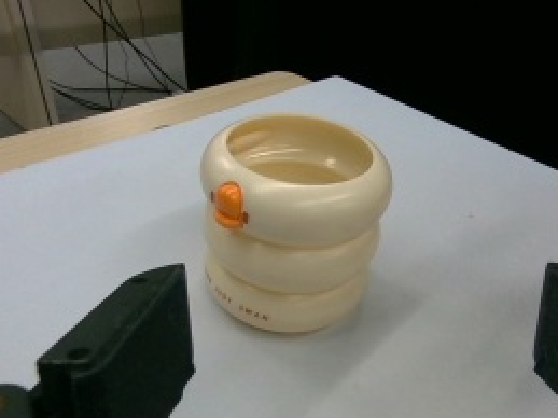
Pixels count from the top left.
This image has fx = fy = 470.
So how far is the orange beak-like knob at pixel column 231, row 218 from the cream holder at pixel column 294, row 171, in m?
0.077 m

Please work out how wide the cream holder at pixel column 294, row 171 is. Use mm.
91 mm

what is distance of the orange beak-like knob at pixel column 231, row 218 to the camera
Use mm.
221 mm

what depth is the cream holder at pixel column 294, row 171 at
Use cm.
28.5 cm

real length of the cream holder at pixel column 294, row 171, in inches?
5.0 in

